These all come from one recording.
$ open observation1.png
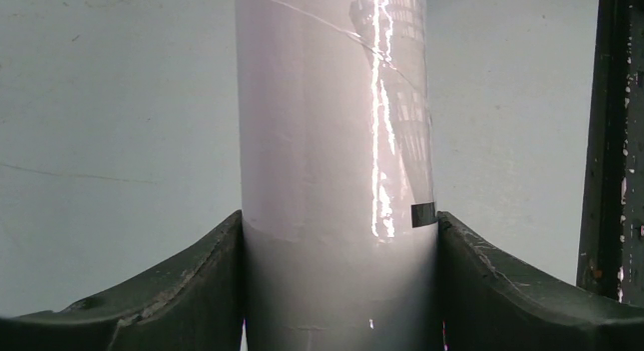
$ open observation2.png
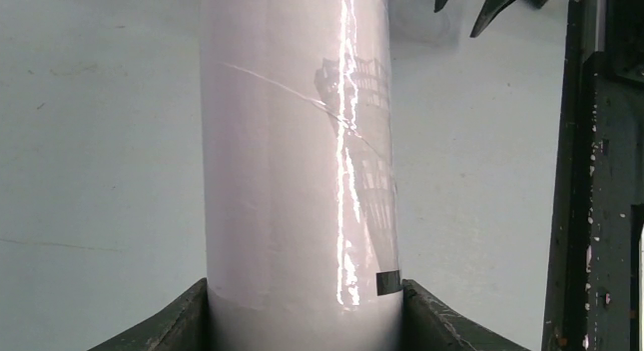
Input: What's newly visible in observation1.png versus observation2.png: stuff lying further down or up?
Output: down
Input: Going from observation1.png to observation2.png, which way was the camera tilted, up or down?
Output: up
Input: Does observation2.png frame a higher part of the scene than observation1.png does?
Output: yes
